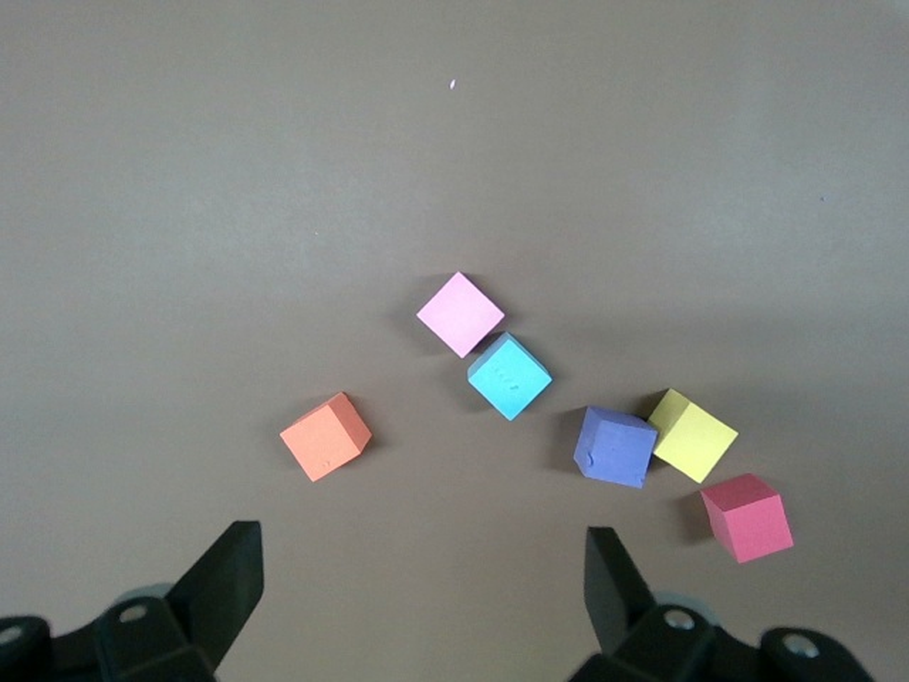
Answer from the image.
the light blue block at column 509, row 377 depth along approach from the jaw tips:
379 mm
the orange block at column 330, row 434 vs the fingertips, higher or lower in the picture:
higher
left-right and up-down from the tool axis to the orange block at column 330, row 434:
120 mm to the left; 59 mm down
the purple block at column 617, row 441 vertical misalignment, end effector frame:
66 mm down
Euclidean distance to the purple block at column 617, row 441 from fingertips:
423 mm
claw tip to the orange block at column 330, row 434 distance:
406 mm
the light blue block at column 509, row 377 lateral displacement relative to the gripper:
59 mm to the right
